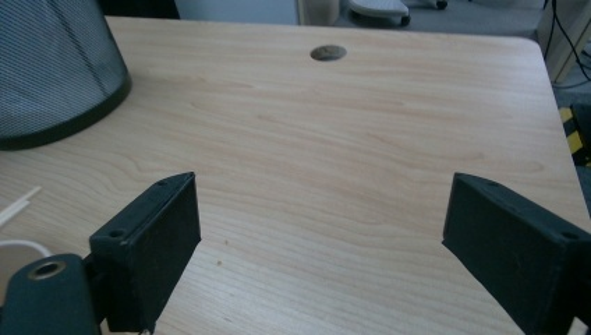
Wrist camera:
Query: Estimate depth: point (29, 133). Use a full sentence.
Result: Point (29, 133) appears at a camera distance of 12.5 inches.
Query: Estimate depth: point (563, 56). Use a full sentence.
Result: Point (563, 56) appears at a camera distance of 49.6 inches.
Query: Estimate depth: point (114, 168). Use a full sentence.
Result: Point (114, 168) appears at a camera distance of 11.6 inches.
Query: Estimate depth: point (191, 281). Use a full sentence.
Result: Point (191, 281) appears at a camera distance of 8.1 inches.
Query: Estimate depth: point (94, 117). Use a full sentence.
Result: Point (94, 117) appears at a camera distance of 13.7 inches.
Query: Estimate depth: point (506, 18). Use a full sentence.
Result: Point (506, 18) appears at a camera distance of 67.5 inches.
